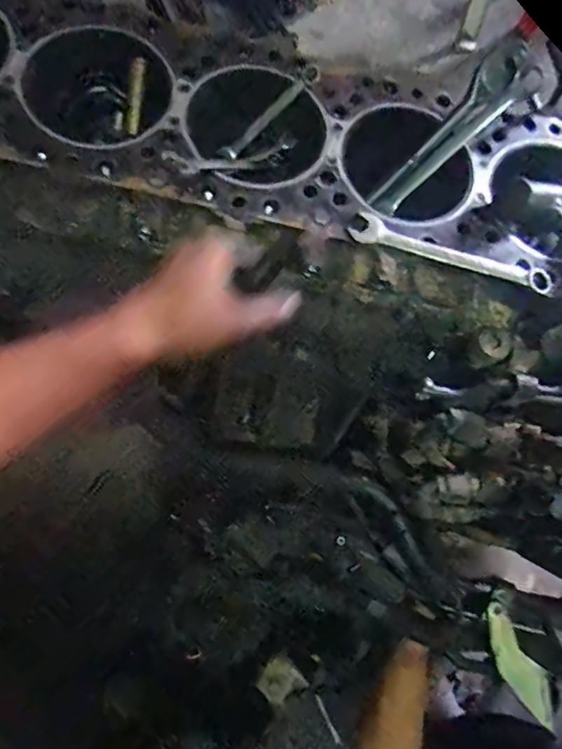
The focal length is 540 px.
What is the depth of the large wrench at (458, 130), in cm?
56.4
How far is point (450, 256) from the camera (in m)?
0.508
